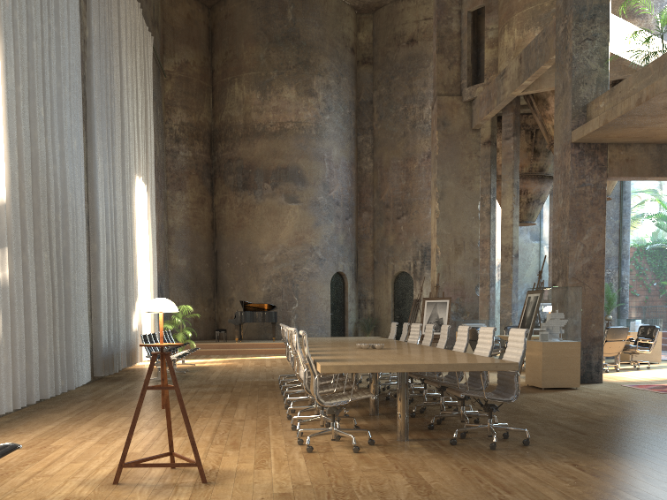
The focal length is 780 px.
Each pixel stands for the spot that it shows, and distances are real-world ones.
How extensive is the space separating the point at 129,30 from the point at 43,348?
10.4 metres

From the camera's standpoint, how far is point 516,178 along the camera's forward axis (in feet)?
62.7

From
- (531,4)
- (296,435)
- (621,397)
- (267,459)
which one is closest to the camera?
(267,459)

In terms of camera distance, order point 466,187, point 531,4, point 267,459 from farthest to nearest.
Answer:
point 466,187 > point 531,4 > point 267,459

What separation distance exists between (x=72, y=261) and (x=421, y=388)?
561 centimetres

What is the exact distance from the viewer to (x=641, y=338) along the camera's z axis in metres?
15.6

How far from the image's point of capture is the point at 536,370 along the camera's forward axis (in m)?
11.8

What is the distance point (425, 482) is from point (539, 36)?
39.3 feet

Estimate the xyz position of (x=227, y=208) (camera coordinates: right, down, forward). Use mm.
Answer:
(-3565, -1341, 26620)

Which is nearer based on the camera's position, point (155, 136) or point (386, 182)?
point (155, 136)

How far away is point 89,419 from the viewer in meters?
8.56

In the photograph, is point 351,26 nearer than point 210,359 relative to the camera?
No

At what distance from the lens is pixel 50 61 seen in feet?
37.1

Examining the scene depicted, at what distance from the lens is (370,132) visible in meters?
28.3

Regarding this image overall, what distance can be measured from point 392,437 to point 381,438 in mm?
121

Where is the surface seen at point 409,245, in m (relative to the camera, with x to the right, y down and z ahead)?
(2.56, -0.13, 26.63)

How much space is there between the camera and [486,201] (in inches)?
822

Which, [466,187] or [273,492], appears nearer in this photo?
[273,492]

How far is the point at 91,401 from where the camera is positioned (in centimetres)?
1039

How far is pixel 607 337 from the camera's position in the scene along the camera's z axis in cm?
1478

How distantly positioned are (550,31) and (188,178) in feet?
47.8

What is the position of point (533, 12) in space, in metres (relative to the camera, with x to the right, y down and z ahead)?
(4.06, -4.75, 16.88)

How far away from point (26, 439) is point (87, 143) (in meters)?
8.01
